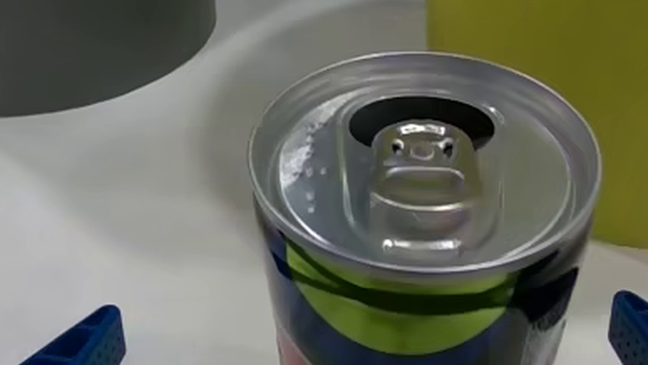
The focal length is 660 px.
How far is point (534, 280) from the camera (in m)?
0.086
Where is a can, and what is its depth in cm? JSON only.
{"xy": [424, 258], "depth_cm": 8.3}
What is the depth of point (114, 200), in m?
0.244
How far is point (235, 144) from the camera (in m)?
0.271
